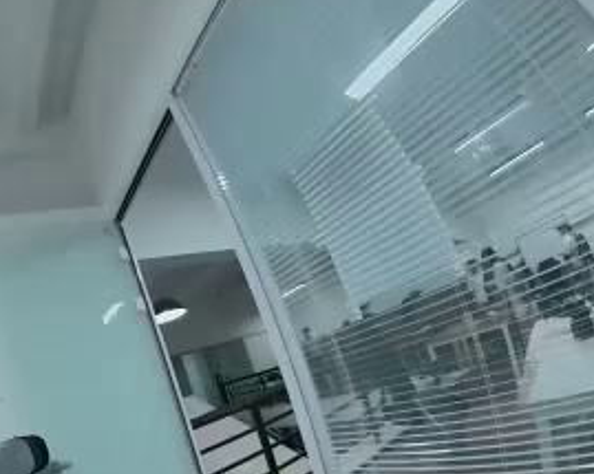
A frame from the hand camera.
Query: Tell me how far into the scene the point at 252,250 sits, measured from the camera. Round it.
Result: From the viewpoint of this photo, the point at 252,250 is 1.16 metres away.
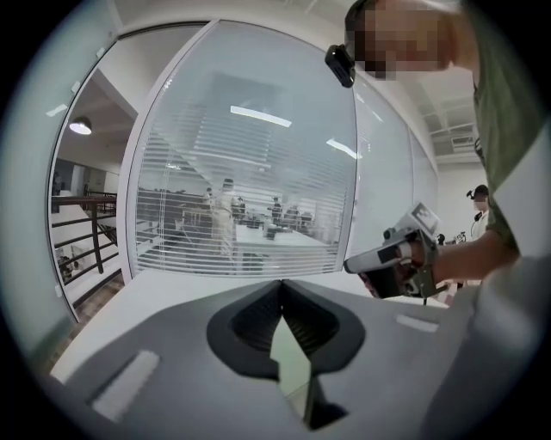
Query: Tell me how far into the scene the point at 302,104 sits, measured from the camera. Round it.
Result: From the viewpoint of this photo, the point at 302,104 is 0.52 metres away.
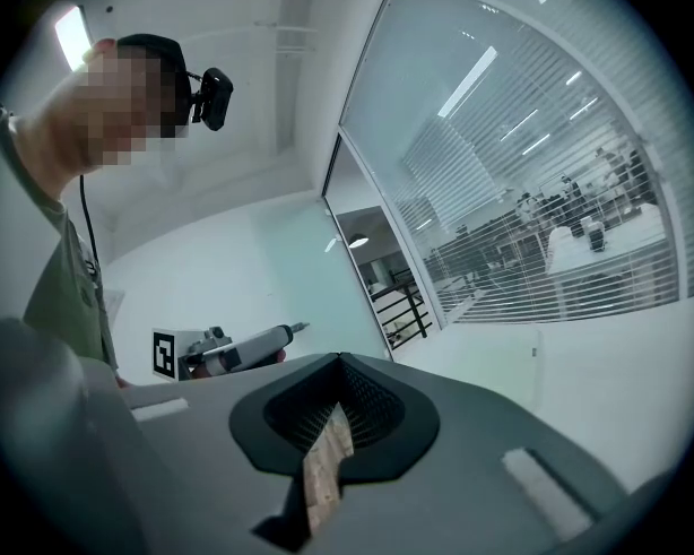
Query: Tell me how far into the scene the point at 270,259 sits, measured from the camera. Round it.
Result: From the viewpoint of this photo, the point at 270,259 is 1.61 metres away.
